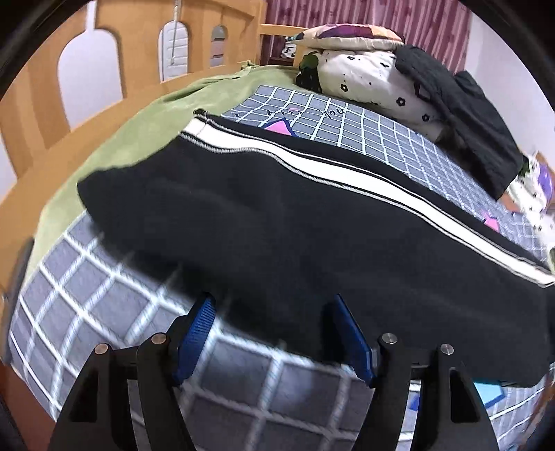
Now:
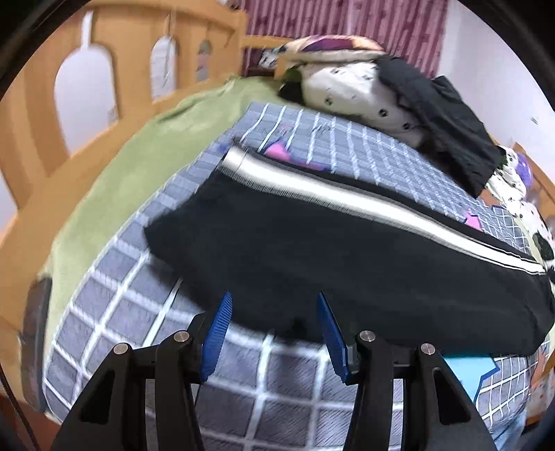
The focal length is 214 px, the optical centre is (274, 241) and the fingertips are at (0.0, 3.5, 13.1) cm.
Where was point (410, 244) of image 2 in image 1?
[420, 234]
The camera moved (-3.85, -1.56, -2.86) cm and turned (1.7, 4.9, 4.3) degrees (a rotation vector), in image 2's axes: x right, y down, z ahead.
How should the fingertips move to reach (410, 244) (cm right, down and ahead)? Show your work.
Match in image 1: (420, 234)
Lens distortion: too large to triangulate
Depth ≈ 22.6 cm
Right of the camera ≈ 16.8 cm
Down from the camera ≈ 0.3 cm
From the fingertips = (right, down, depth) - fingertips = (16.8, 0.3, 22.6) - (0.0, 3.5, 13.1) = (16.8, -3.2, 9.5) cm
Would closing now pinch that exact spot? no
